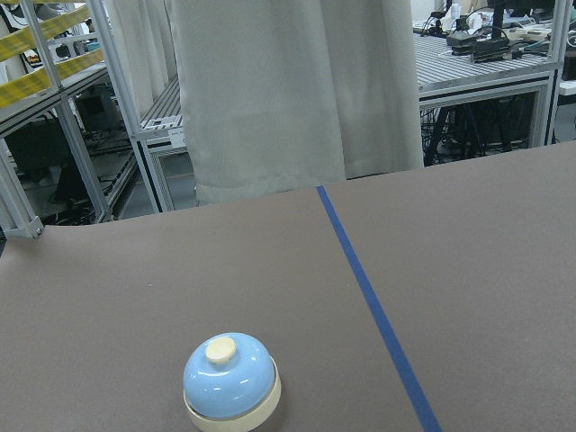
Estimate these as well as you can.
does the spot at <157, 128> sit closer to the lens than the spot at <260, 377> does no
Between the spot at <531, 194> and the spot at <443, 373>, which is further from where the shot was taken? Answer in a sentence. Comparing the spot at <443, 373> with the spot at <531, 194>, the object at greater depth is the spot at <531, 194>.
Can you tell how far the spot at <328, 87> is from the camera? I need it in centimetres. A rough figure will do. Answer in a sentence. The depth of the spot at <328, 87> is 102 cm.
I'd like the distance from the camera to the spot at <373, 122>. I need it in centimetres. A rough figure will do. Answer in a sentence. The spot at <373, 122> has a depth from the camera of 115 cm.
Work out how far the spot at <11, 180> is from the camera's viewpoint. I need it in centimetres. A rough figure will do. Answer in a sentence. Measured from the camera, the spot at <11, 180> is 51 cm away.
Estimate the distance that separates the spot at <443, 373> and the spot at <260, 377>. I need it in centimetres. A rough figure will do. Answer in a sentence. Measured point to point, the spot at <443, 373> and the spot at <260, 377> are 12 cm apart.
